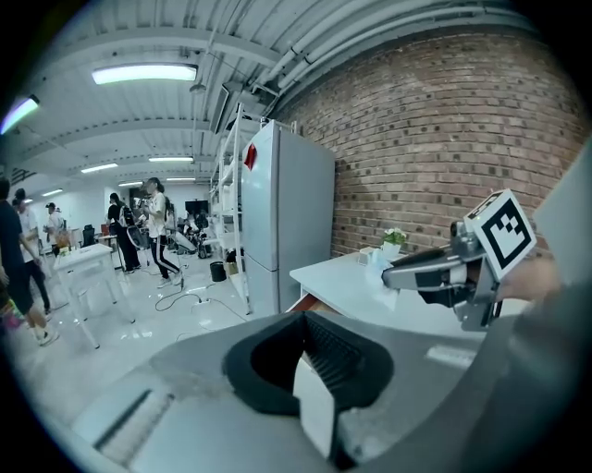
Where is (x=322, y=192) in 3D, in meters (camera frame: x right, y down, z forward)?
(0.159, -0.321, 0.924)

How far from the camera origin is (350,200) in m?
0.97

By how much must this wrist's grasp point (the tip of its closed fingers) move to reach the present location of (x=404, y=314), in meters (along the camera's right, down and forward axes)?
(0.307, 0.173, 0.217)

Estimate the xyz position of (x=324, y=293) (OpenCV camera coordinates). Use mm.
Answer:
(89, 194, 475)

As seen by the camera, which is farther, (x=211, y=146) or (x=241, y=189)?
(x=211, y=146)

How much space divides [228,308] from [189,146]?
13.811ft

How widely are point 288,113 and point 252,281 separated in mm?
1971

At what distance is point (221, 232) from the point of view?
183.4 cm

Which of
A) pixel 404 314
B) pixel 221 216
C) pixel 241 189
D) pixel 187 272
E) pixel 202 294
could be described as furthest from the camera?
pixel 187 272

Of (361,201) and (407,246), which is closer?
(407,246)

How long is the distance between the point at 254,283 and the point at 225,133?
2950 mm

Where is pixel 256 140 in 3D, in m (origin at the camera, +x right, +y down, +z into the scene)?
(-0.263, -0.612, 0.740)

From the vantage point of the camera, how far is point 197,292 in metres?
1.52

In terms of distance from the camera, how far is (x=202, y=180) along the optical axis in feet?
13.15

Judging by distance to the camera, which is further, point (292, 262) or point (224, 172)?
point (224, 172)

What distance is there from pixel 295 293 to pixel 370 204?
79.0 cm

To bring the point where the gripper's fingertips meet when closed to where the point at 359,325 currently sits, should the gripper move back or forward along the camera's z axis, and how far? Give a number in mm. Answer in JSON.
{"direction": "back", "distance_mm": 33}

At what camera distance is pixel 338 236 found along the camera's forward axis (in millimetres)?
1097

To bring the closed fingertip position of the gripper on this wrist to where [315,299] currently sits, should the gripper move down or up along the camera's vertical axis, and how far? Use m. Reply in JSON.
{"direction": "down", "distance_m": 0.277}

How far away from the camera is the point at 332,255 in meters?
1.16

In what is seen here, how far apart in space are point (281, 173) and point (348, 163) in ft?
1.83

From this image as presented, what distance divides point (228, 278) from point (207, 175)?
3947mm

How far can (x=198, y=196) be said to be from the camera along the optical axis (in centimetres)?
404.9

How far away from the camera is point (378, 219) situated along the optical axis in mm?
826

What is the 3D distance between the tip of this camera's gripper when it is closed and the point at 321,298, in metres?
0.41

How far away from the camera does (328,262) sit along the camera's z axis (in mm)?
767

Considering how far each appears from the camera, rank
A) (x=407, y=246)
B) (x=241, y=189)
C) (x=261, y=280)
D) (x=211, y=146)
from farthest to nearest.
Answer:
(x=211, y=146), (x=241, y=189), (x=261, y=280), (x=407, y=246)
